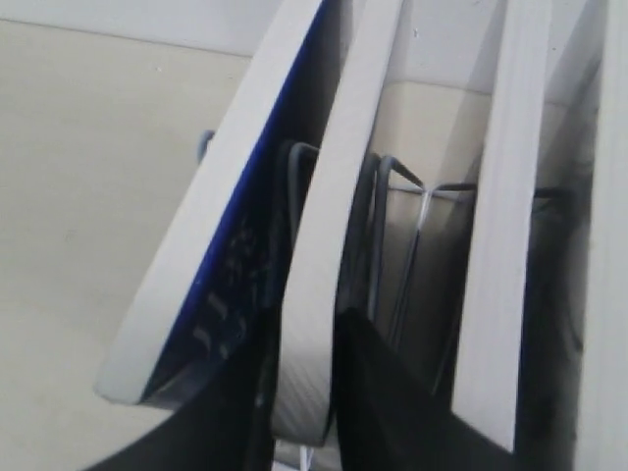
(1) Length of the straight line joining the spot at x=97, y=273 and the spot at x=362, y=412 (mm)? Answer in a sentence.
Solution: Measured in 3D, the distance from the spot at x=97, y=273 to the spot at x=362, y=412 is 313 mm.
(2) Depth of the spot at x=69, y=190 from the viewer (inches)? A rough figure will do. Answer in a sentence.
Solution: Looking through the camera, the spot at x=69, y=190 is about 15 in away.
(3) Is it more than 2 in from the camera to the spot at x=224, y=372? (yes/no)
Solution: Yes.
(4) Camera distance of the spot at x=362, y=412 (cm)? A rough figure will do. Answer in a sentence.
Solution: Seen from the camera, the spot at x=362, y=412 lies at a depth of 8 cm.
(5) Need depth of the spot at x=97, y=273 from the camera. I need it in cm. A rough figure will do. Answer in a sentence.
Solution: From where the picture was taken, the spot at x=97, y=273 is about 35 cm away.
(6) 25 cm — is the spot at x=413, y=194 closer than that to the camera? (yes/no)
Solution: No.
